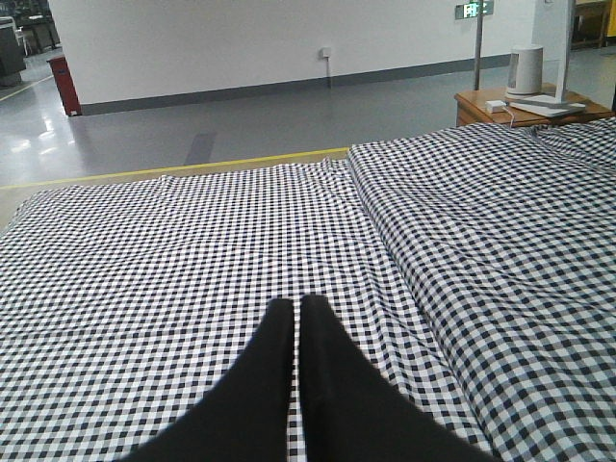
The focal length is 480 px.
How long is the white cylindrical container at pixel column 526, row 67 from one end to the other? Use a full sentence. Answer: The span of the white cylindrical container at pixel column 526, row 67 along its longest direction is 18.1 centimeters.
